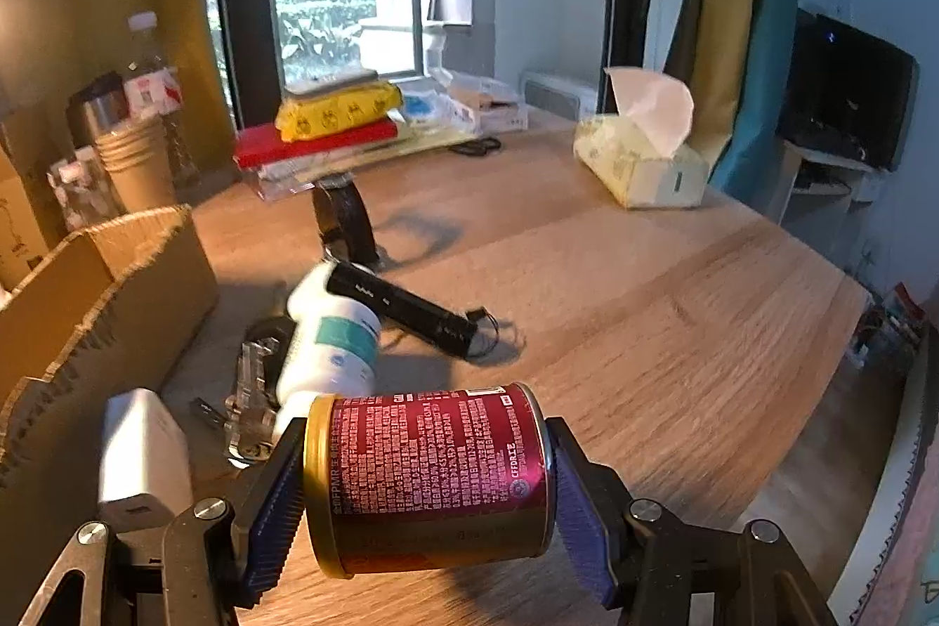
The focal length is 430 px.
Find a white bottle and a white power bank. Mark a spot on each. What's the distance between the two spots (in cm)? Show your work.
White bottle: pixel (333, 353), depth ≈ 18.3 cm
White power bank: pixel (145, 470), depth ≈ 13.3 cm
Difference in the image plane ≈ 8.0 cm
Depth difference = 18.3 − 13.3 = 5.0 cm
Total distance = √(difference in the image plane² + depth difference²) = √(8.0² + 5.0²) = 9.4 cm
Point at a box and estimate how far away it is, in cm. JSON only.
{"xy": [99, 324], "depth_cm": 16.3}
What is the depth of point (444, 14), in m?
1.964
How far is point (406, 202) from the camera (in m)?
0.372
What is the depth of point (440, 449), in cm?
9.9
